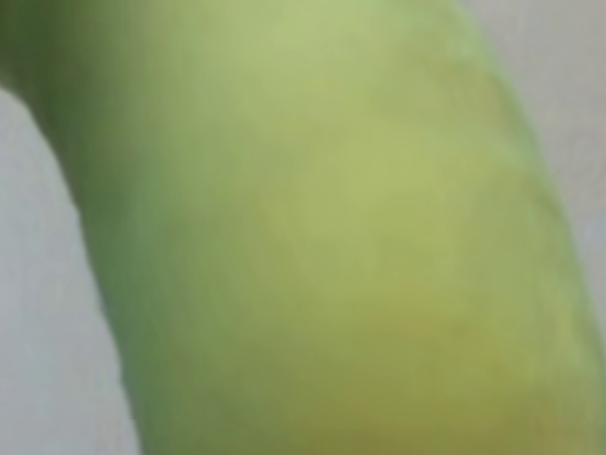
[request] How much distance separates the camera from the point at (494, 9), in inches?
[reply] 12.6 inches
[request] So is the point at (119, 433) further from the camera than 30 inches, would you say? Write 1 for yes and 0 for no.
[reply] 0
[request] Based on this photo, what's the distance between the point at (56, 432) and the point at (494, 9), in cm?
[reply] 18.6 centimetres
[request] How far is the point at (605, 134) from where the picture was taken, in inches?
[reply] 11.9 inches
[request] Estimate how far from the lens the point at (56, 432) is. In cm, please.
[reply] 31.7 centimetres
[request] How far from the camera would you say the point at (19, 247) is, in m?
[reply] 0.337 metres
